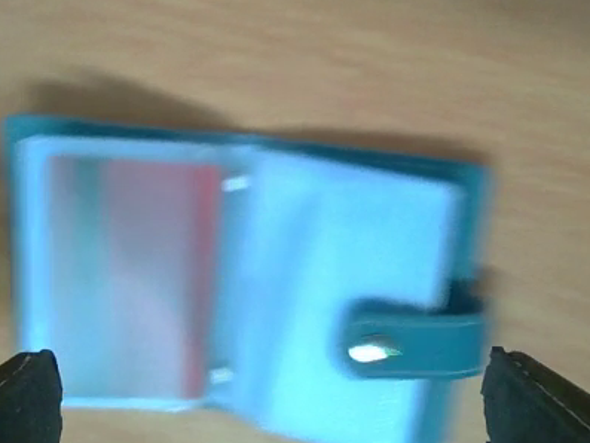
**Question:** In three-dimensional space, how far apart are point x=112, y=272 and point x=355, y=249?
(a) 16.1 cm (b) 3.9 cm (c) 7.9 cm (d) 32.6 cm
**Answer:** (c)

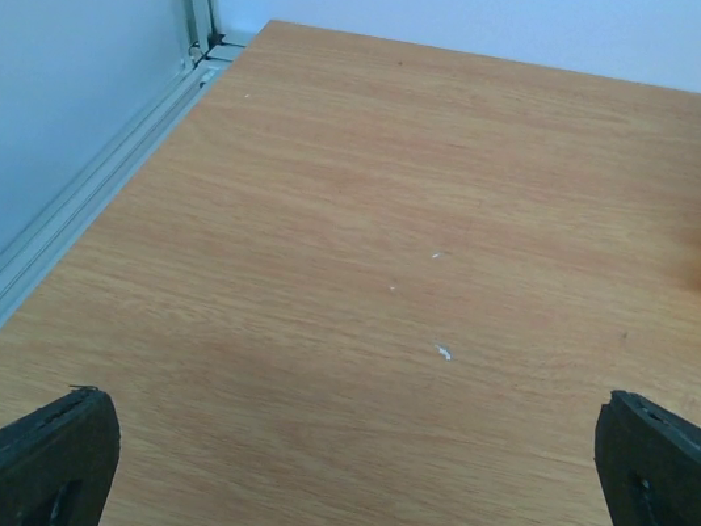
**Question:** In three-dimensional space, how far apart are point x=204, y=93 and point x=239, y=164?
(a) 4.9 cm (b) 8.9 cm
**Answer:** (b)

